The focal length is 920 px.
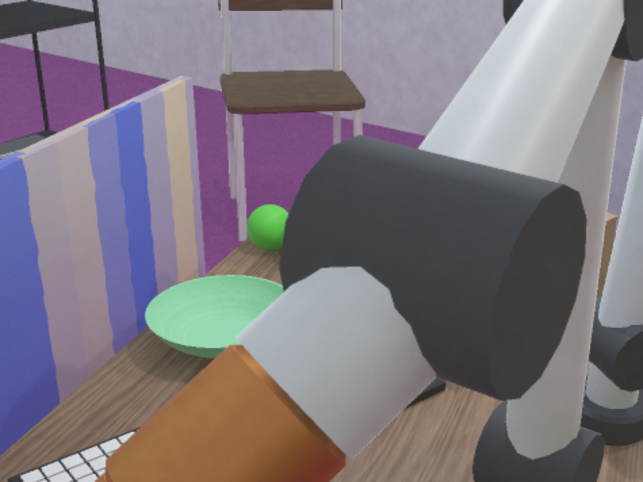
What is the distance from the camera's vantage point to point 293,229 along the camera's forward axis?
320 millimetres

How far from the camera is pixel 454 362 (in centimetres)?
29.5

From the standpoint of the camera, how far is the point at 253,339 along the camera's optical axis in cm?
30.8

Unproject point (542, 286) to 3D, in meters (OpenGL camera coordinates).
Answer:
(0.075, -0.015, -0.306)

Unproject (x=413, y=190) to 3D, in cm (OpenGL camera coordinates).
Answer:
(3.1, 1.7, -30.4)

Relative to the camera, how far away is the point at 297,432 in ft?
0.961

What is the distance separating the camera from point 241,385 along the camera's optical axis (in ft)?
0.976

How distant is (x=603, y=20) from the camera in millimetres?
482

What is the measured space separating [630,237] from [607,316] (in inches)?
3.47

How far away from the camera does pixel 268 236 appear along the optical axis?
4.352 ft

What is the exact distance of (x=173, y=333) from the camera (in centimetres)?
112.8

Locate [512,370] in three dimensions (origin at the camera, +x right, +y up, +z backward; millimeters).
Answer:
(64, -43, -303)

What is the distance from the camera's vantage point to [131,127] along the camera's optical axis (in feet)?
4.302
